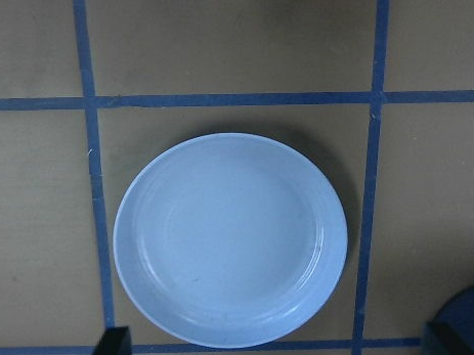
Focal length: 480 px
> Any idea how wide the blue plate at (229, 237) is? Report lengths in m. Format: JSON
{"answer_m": 0.20}
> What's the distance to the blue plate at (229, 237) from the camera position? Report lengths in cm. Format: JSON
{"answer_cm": 43}
